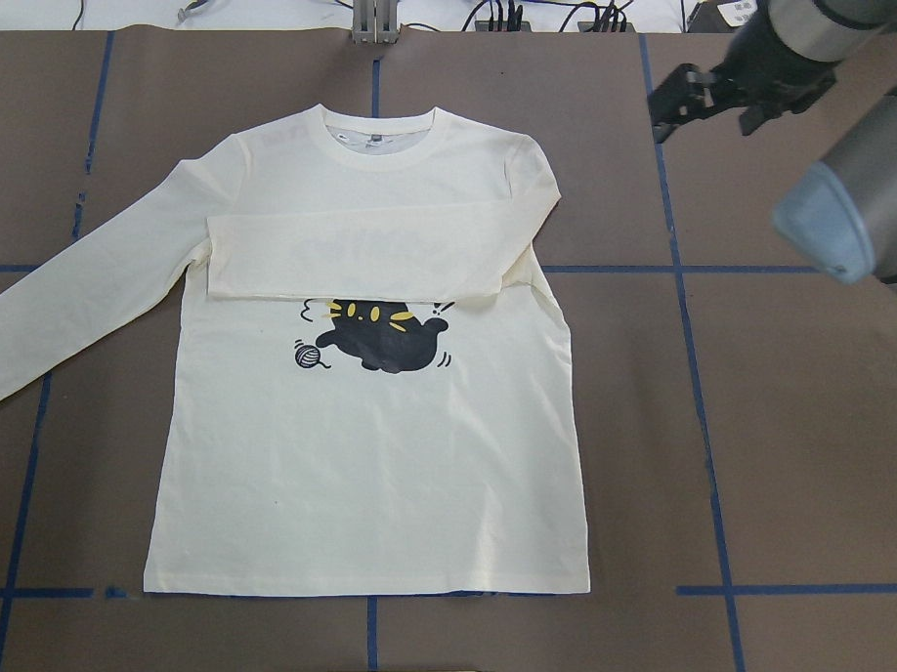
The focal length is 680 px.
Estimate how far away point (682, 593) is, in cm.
76.0
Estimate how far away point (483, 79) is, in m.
1.020
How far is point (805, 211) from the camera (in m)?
0.452
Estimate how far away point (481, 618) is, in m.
0.750
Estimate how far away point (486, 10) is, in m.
1.164
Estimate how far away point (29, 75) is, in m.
1.004
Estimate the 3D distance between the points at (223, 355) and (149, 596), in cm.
28.9
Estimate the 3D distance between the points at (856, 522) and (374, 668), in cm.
57.7
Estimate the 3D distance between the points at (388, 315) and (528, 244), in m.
0.204
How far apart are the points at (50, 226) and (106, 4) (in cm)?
52.1
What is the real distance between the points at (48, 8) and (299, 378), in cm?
87.6
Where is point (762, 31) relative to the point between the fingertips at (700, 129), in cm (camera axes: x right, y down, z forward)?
-2.4, -2.3, -15.8
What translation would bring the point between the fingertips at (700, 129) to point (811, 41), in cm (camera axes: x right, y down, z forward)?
-0.8, 0.0, -19.4
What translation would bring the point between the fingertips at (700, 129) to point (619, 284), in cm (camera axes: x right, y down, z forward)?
-0.9, 13.4, 21.3
